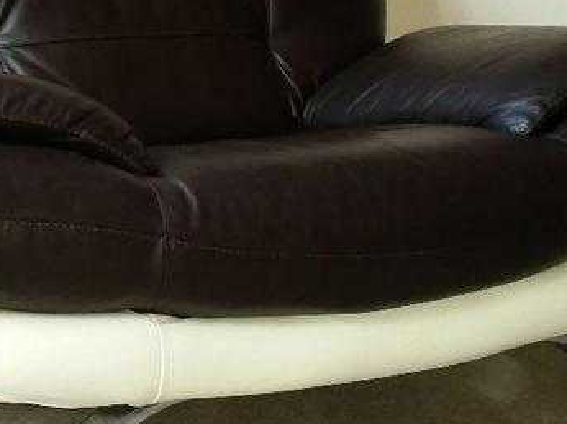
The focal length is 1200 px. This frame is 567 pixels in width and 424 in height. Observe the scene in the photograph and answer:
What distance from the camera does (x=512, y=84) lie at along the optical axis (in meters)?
1.56

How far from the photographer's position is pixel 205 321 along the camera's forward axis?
125 centimetres

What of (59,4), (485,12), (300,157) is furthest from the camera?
(485,12)

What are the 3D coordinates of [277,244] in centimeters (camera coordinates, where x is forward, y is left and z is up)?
(124, 1, -3)

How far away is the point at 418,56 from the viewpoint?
1843mm

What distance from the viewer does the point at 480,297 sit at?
1452 mm

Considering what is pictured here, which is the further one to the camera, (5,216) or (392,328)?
(392,328)

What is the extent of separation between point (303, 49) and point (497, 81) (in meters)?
0.54

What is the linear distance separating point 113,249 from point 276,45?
98cm

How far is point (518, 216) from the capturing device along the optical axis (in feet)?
4.55

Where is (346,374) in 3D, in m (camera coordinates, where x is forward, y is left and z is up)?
(1.35, -0.07, -0.18)

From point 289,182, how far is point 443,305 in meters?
0.27

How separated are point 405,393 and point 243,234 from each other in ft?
2.75

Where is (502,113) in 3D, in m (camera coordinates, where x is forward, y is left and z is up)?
(1.53, -0.27, 0.12)

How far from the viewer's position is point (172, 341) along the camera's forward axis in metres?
1.22

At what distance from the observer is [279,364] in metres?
1.30

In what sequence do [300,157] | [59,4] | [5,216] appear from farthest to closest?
[59,4], [300,157], [5,216]

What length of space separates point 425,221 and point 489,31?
1.98 ft

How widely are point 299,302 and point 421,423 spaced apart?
0.62 metres

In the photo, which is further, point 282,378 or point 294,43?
point 294,43

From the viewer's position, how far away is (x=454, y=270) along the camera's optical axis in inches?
53.3

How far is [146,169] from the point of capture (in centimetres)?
127

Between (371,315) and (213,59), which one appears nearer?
(371,315)
